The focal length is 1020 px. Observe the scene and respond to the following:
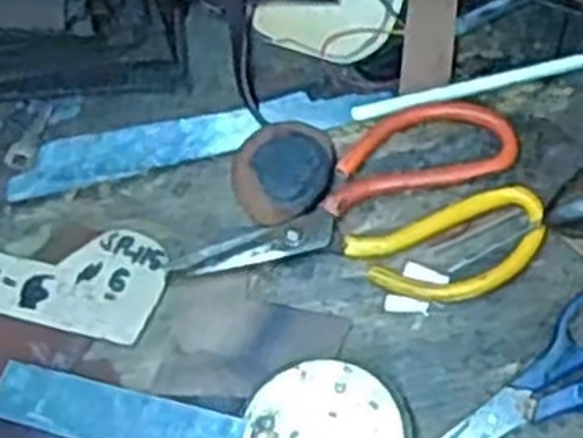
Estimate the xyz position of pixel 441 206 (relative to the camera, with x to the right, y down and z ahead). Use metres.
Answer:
(0.076, -0.006, 0.509)

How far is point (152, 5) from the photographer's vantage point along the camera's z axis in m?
0.566

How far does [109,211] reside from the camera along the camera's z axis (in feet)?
1.758

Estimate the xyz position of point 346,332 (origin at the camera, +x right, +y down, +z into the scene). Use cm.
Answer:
(2.7, 5.5, 49.1)

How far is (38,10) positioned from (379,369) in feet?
0.784

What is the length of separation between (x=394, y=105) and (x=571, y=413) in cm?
18.6

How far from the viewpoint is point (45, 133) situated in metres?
0.584

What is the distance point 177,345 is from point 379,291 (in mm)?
101

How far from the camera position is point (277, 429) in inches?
17.85

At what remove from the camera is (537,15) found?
22.19 inches

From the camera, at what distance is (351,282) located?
502 millimetres

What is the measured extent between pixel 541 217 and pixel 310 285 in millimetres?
118

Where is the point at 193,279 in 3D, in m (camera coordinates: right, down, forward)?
(-0.048, 0.030, 0.512)

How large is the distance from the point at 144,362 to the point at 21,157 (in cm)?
14.7

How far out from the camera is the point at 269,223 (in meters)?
0.512

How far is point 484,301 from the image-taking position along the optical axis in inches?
19.18

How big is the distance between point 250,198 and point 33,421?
0.480 ft

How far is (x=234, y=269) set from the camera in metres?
0.508
